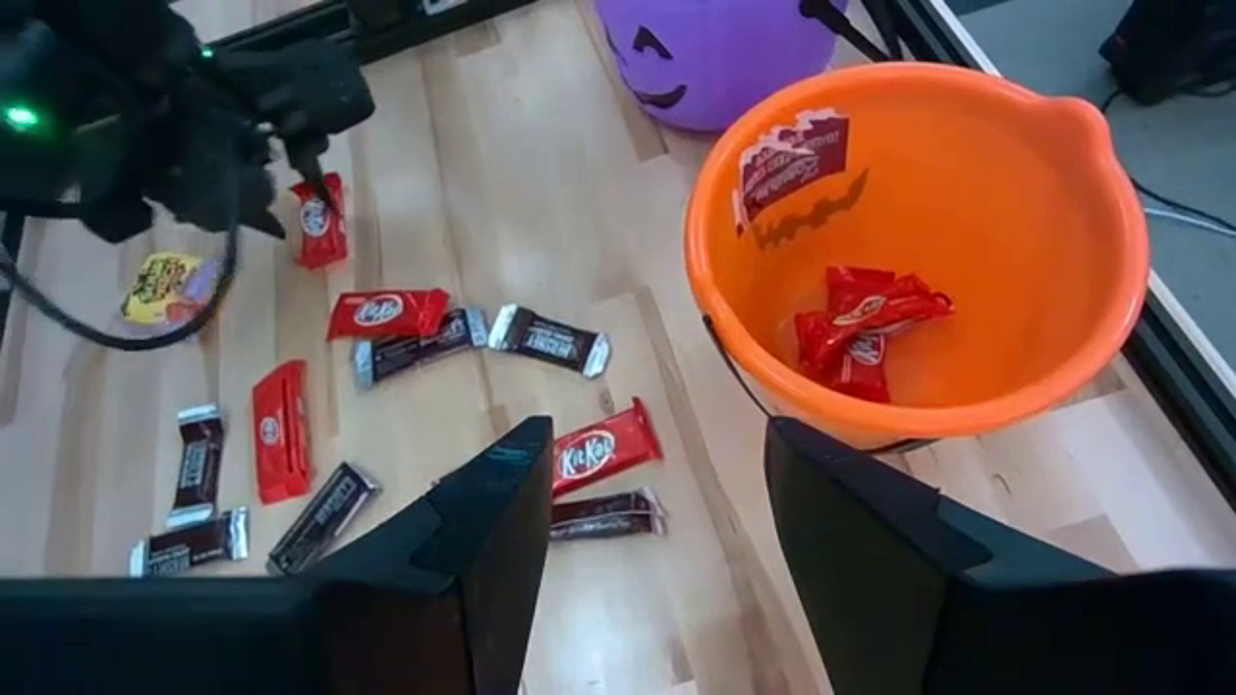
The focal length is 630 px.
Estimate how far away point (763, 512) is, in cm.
33.8
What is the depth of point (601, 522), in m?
0.335
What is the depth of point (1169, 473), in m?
0.309
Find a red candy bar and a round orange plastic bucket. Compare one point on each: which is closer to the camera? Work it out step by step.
Red candy bar: at (607, 446), depth ~ 35.8 cm
Round orange plastic bucket: at (955, 182), depth ~ 29.8 cm
Compare the depths: 29.8 < 35.8
Closer: round orange plastic bucket
